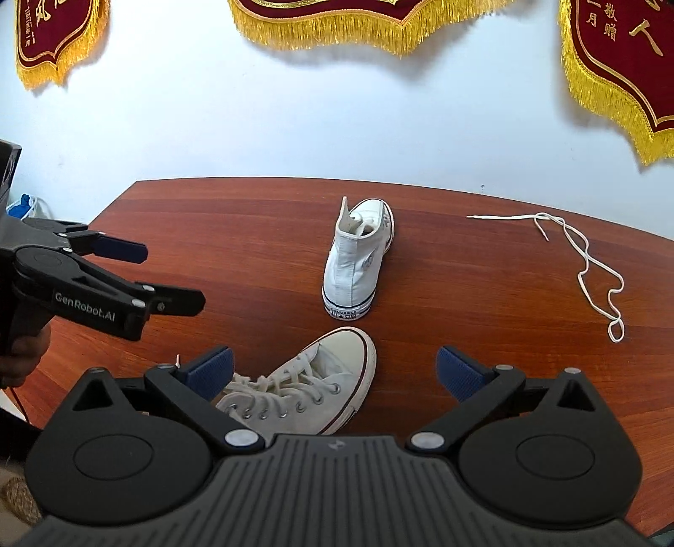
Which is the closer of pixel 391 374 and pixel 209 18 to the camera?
pixel 391 374

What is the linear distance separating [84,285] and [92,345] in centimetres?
39.2

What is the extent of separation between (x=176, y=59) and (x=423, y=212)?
644 millimetres

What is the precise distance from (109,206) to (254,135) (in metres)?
0.468

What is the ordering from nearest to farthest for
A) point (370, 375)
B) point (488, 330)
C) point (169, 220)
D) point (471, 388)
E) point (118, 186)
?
point (471, 388) < point (370, 375) < point (488, 330) < point (169, 220) < point (118, 186)

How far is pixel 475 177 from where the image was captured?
615 mm

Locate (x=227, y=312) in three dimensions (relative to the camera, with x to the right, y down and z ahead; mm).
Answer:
(-151, 57, 423)

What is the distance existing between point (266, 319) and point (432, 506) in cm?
39.3

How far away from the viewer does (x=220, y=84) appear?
0.559m

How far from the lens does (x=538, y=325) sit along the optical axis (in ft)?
1.239

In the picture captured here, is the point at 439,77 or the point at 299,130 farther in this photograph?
the point at 299,130

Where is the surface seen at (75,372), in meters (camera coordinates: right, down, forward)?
(-0.395, 0.153, 0.335)

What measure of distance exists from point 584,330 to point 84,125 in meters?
1.314

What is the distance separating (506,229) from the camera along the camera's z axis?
540 mm

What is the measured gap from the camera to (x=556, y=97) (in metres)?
0.432

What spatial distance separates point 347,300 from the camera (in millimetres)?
384

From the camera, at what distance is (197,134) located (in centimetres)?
65.6

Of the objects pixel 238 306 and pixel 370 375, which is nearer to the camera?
pixel 370 375

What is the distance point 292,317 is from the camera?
0.414 m

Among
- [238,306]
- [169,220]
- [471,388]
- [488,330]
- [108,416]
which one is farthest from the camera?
[169,220]

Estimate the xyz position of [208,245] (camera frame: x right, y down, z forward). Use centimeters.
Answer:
(-23.0, -4.9, 53.6)

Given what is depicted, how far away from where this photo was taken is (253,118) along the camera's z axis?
2.012ft

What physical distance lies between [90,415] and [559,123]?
75.1cm
